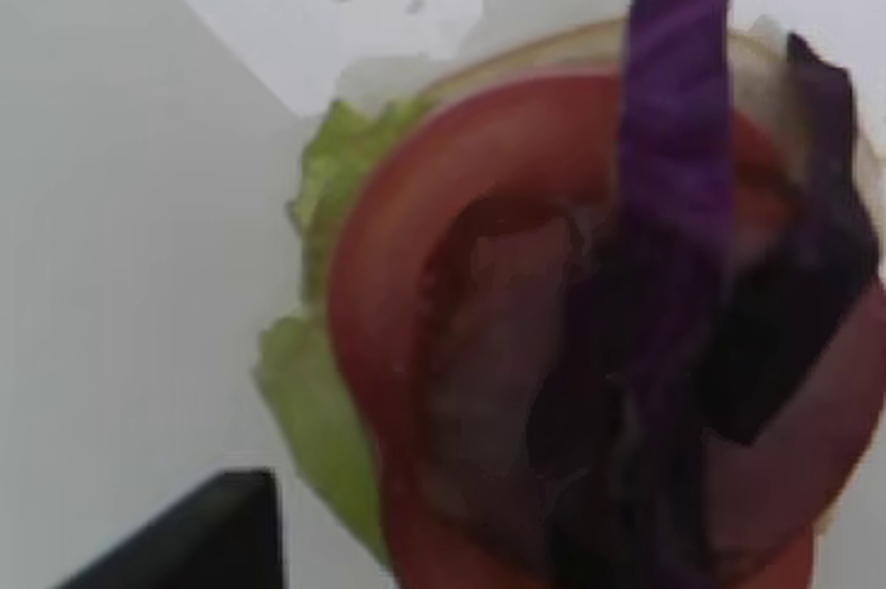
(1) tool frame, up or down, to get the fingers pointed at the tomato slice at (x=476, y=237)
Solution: up
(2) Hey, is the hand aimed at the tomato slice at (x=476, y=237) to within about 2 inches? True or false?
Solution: true
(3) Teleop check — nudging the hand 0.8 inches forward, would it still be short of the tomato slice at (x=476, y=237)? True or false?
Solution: true
